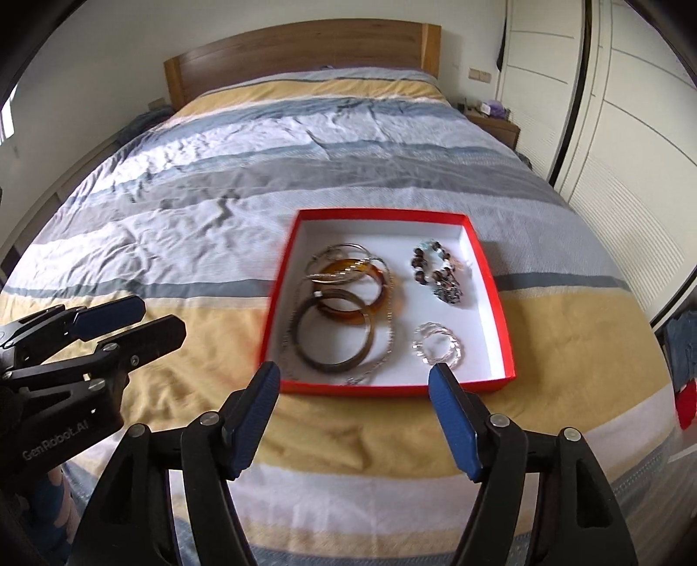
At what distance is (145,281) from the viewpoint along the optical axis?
0.957ft

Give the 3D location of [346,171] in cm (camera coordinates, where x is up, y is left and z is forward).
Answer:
(21.8, 1.5, 43.4)

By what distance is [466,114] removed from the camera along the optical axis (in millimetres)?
1230

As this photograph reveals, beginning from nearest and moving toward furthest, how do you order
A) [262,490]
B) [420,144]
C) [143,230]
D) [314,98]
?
[262,490] → [143,230] → [420,144] → [314,98]

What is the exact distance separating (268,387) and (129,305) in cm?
12.4

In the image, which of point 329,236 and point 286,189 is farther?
point 286,189

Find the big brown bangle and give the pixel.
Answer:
(333, 333)

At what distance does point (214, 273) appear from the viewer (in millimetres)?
296

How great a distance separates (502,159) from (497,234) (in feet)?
1.186

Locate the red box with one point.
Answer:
[501, 331]

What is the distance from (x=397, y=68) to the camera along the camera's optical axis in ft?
3.766

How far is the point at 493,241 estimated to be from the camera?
1.042 feet

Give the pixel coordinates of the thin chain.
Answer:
(388, 344)

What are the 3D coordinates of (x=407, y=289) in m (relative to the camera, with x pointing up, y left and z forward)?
(0.007, -0.055, 0.277)

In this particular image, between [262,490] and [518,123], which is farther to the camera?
[518,123]

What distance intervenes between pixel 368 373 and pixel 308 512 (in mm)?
127

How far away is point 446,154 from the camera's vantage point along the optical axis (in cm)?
52.2

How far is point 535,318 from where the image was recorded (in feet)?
0.795

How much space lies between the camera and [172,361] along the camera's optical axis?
222 millimetres

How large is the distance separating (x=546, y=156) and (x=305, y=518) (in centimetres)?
171.1
